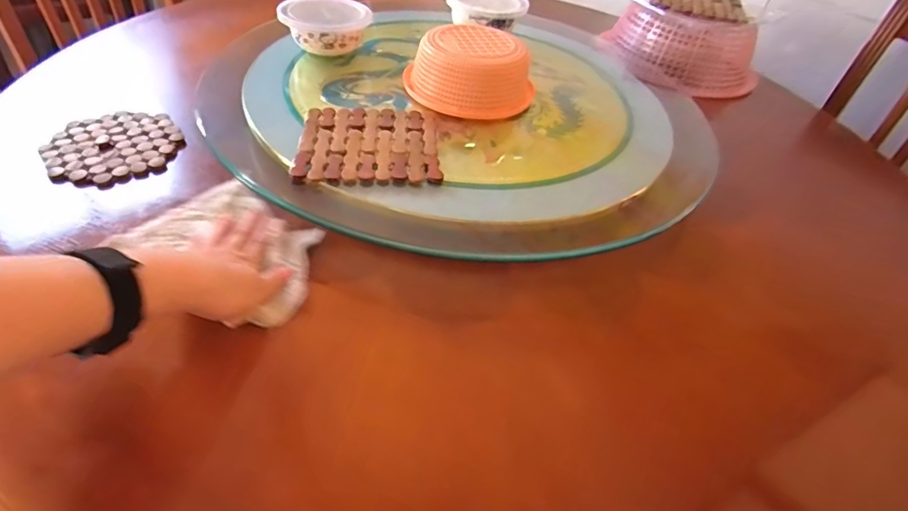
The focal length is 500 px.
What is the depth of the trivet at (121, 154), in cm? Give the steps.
Edge pixels: (43, 165), (184, 135)
Physical size ≈ 17.1 cm
Size in pixels = √((184 − 43)² + (165 − 135)²) = 144 px
Depth = focal length × physical size ÷ size in pixels = 500 × 17.1 ÷ 144 = 59.4 cm
